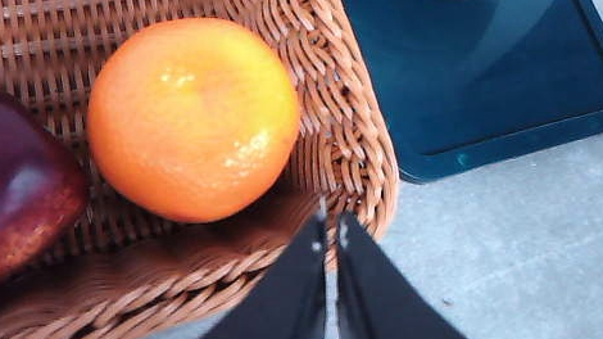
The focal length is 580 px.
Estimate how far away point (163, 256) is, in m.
0.21
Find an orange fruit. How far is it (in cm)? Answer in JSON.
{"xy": [194, 113], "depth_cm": 19.6}
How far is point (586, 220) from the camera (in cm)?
31.3
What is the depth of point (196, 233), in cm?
23.7
